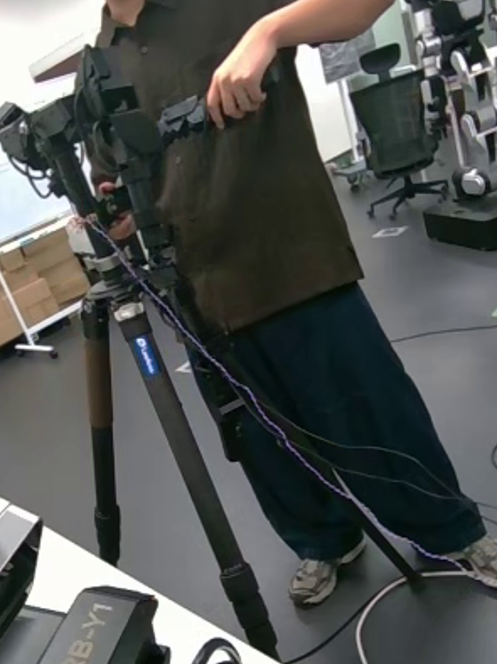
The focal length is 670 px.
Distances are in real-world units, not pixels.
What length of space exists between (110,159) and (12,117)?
0.205 meters

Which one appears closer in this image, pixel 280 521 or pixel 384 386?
pixel 384 386

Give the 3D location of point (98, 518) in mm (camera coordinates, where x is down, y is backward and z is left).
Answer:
(357, -1230, 287)

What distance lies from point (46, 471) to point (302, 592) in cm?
166.0

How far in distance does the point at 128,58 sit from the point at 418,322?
89.17 inches

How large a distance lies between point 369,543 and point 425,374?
3.275 feet

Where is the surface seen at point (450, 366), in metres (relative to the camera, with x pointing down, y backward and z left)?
(0.141, -2.679, -0.799)

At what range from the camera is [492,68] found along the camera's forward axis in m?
3.816

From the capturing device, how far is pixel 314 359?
1.337 meters

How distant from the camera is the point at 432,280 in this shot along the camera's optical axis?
142.84 inches

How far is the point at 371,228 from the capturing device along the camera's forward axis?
5.025 meters

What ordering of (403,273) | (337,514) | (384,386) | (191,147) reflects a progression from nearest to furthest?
(191,147) → (384,386) → (337,514) → (403,273)

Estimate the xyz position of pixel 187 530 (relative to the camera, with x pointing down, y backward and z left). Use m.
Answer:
(0.680, -2.220, 0.208)

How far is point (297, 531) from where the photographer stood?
167.2 cm

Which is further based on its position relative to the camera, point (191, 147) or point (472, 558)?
point (472, 558)

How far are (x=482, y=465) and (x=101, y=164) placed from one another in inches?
61.28

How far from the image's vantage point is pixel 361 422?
1.406m

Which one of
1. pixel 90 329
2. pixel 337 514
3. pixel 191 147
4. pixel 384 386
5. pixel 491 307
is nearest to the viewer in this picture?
pixel 90 329

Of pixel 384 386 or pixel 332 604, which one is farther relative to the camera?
pixel 332 604

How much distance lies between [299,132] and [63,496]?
6.502 feet

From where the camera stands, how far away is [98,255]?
1.019m

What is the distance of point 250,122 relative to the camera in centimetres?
119.6

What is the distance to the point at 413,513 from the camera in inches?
59.51
